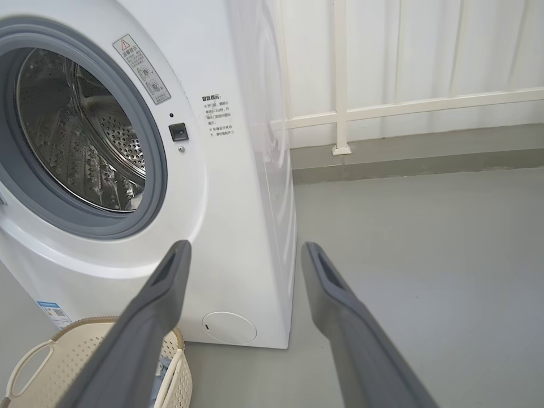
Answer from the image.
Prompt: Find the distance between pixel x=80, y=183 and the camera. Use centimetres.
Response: 53.1cm

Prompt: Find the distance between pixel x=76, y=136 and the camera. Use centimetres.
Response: 56.1cm

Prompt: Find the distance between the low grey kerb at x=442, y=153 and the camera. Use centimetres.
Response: 104.4cm

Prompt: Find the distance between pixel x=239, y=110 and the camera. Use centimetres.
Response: 30.4cm

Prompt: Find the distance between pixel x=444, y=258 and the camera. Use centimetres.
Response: 72.0cm

